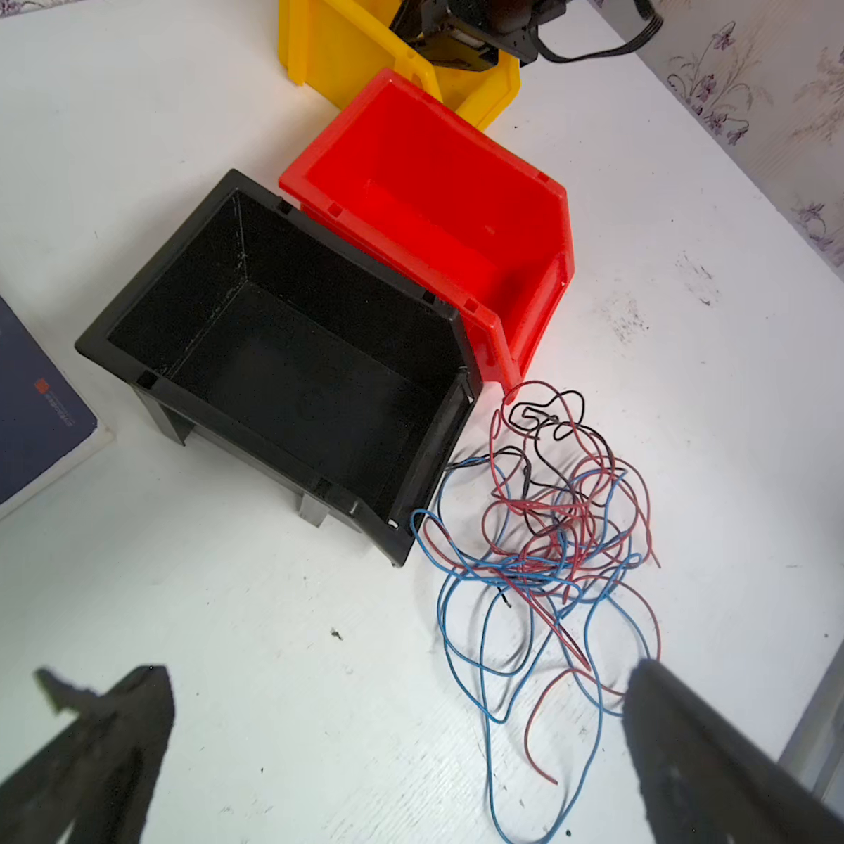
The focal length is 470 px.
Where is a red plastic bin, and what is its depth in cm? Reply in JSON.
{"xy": [405, 180], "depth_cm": 34.7}
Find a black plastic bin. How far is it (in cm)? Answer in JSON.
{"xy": [278, 341], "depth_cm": 30.6}
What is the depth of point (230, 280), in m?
0.296
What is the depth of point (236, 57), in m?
0.376
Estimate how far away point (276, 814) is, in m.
0.232
